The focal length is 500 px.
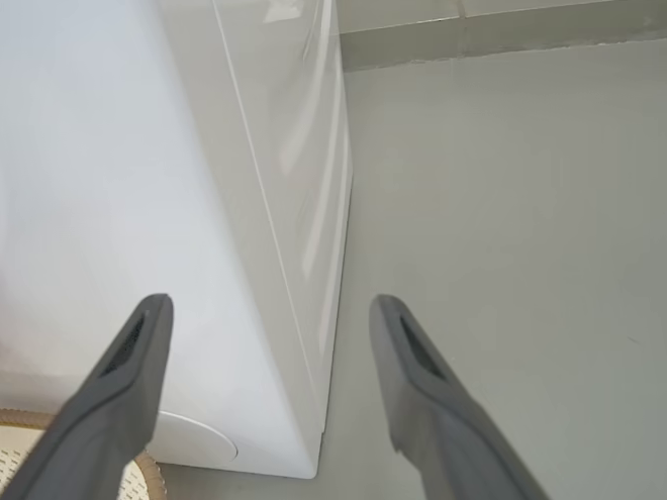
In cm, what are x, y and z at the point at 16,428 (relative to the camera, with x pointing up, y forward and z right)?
(-14.1, 34.7, -24.7)

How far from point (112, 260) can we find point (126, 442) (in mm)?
172

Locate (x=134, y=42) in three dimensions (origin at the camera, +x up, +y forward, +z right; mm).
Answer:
(66, 152, -63)

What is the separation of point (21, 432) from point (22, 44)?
1.062ft

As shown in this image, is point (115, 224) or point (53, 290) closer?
point (115, 224)

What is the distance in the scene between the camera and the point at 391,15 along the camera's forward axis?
100.5 centimetres

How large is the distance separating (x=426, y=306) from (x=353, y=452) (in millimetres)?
188

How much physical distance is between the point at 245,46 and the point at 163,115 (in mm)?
76

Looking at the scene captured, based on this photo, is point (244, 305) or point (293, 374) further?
point (293, 374)

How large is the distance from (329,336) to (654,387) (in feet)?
0.965

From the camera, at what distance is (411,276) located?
60.6 centimetres

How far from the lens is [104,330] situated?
0.907 ft

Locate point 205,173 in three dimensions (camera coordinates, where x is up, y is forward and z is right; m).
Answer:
(0.030, 0.190, -0.050)

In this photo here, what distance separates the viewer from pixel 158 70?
6.25 inches

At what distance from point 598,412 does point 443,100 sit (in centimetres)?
58.0

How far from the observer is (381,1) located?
106.4 cm

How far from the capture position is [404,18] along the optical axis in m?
0.985

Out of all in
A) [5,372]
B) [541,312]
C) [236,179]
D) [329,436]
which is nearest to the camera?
[236,179]

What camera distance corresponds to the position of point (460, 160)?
76.0 cm

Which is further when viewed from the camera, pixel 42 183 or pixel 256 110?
pixel 256 110

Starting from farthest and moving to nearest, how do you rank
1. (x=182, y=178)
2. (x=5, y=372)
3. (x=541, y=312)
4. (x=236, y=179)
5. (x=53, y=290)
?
1. (x=541, y=312)
2. (x=5, y=372)
3. (x=53, y=290)
4. (x=236, y=179)
5. (x=182, y=178)

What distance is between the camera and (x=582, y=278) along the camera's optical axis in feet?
1.907

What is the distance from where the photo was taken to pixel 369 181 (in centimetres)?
74.6
